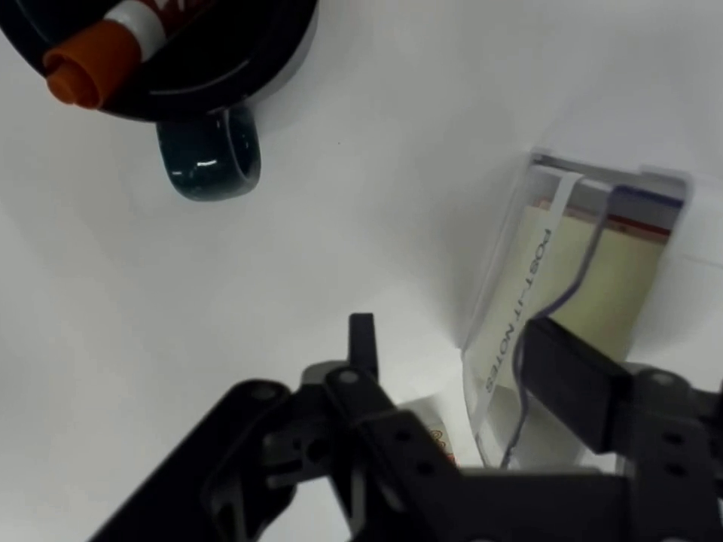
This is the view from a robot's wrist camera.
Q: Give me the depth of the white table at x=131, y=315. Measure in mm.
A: 295 mm
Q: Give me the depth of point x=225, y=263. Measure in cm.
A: 28.9 cm
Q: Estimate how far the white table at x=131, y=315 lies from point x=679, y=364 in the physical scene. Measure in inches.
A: 10.0 in
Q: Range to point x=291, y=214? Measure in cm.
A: 28.3 cm
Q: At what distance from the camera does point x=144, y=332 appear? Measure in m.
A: 0.299 m
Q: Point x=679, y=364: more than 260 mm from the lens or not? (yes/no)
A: No
